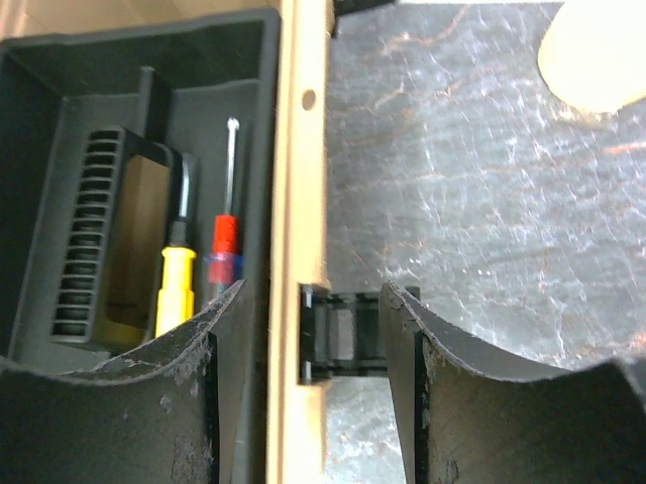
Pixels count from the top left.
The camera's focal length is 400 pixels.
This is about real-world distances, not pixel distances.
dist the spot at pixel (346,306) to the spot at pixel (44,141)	25.5cm
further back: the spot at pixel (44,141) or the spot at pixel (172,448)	the spot at pixel (44,141)
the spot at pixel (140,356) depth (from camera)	8.1cm
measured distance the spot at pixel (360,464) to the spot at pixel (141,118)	32.0cm
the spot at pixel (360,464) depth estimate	33.3cm
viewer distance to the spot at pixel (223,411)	10.3cm
